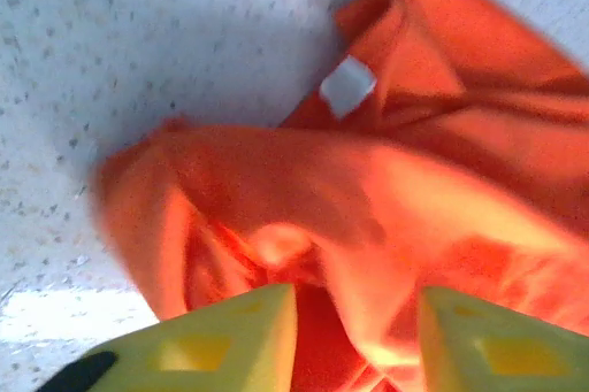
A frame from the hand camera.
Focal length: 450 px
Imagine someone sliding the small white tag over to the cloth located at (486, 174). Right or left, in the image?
right
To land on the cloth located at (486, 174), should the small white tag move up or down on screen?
down
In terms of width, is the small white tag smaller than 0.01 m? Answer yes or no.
No
